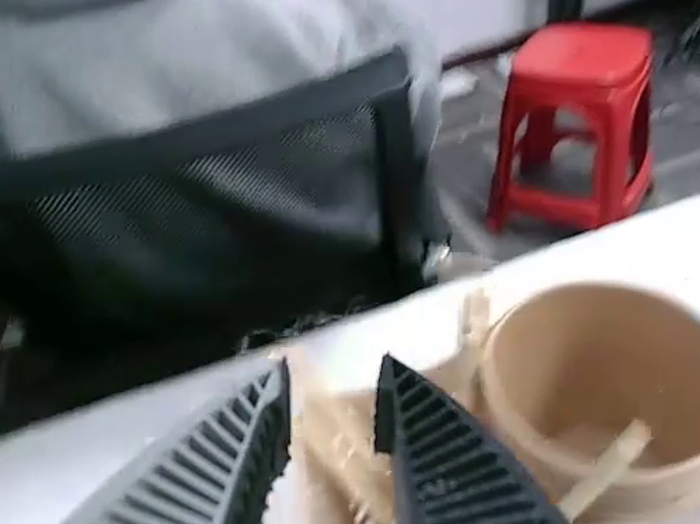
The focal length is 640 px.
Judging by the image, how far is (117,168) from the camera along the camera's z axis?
43.2 cm

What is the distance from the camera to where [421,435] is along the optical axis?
4.09 inches

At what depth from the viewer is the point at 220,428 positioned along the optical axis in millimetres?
103

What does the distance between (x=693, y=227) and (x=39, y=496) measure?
0.461m

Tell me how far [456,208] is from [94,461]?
1.482 meters

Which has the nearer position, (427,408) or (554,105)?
(427,408)

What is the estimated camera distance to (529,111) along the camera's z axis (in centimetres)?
154.2

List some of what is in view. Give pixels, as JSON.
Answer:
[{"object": "red stool", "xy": [578, 118]}, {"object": "black mesh chair", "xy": [159, 231]}]

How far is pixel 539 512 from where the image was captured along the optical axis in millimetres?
87

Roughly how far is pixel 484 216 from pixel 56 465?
4.836 ft

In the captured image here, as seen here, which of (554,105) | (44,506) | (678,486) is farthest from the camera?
(554,105)

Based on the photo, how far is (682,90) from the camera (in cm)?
197.6

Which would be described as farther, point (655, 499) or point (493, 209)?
point (493, 209)

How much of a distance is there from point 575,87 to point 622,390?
4.405 feet

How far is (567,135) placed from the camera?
5.606 ft

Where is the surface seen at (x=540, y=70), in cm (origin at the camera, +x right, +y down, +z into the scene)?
(43.4, -43.8, 148.4)

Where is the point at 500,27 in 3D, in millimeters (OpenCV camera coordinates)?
(565, -888, 2442)

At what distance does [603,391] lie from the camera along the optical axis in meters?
0.240
